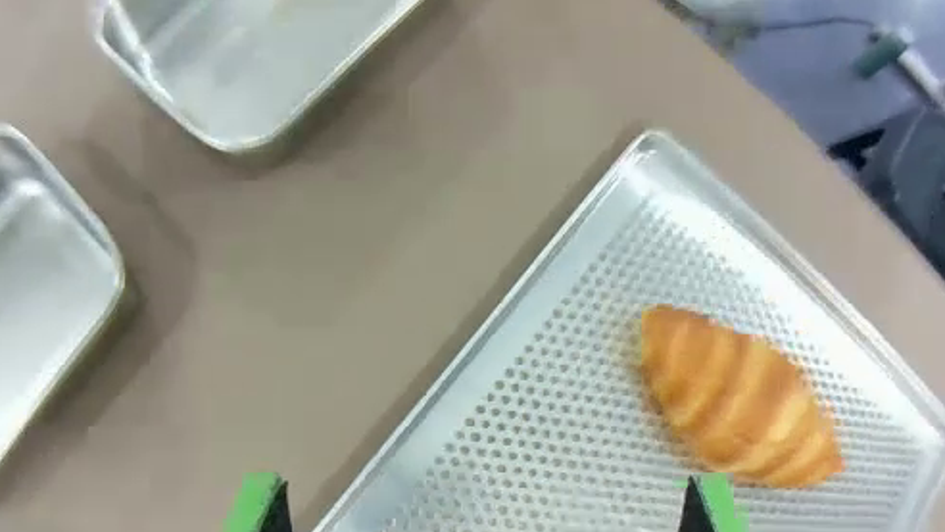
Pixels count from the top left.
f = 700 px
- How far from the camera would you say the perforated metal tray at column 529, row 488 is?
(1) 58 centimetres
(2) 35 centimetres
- (2)
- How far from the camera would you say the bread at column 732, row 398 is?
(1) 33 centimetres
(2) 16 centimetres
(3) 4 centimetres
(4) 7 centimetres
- (1)
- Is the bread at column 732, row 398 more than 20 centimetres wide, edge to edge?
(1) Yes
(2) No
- (2)
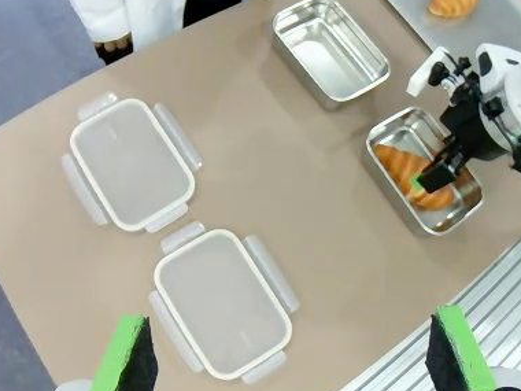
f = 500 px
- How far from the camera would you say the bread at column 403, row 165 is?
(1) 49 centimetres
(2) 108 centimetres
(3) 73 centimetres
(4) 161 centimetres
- (3)
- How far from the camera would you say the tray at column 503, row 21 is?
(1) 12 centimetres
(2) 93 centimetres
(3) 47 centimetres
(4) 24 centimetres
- (2)
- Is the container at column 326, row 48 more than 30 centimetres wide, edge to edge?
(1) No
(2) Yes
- (1)
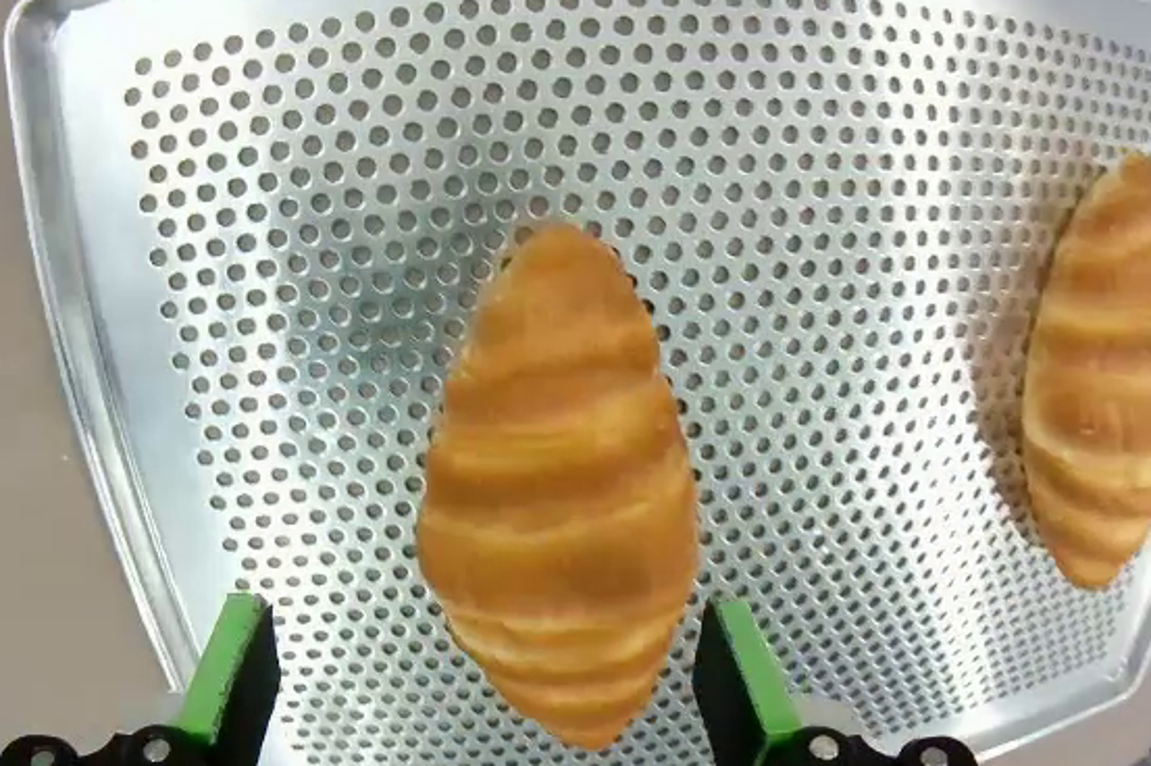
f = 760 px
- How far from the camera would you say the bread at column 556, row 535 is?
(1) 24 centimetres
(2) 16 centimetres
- (2)
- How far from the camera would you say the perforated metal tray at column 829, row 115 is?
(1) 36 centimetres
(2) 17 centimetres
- (2)
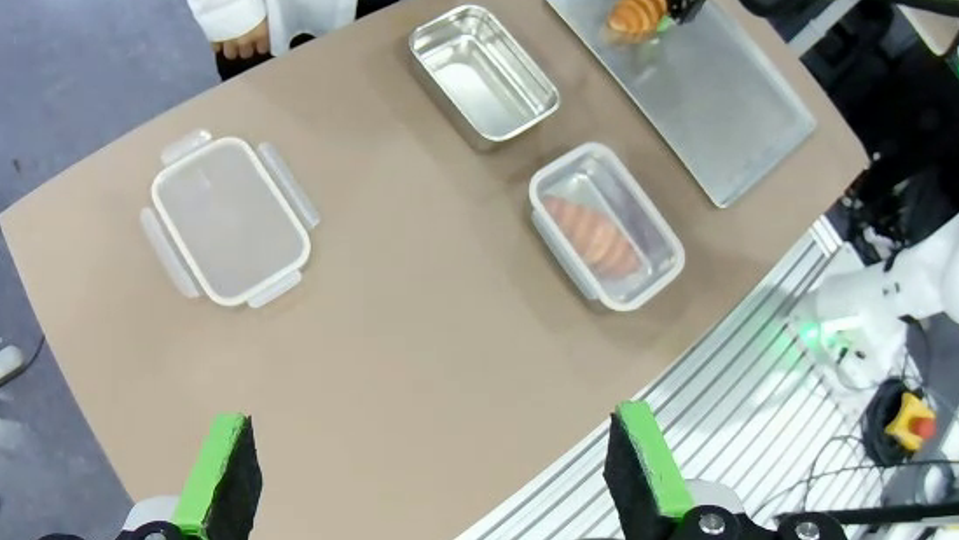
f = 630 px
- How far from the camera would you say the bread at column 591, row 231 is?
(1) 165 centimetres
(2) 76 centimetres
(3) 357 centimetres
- (2)
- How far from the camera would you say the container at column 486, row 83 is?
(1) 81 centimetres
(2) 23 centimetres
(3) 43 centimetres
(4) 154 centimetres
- (1)
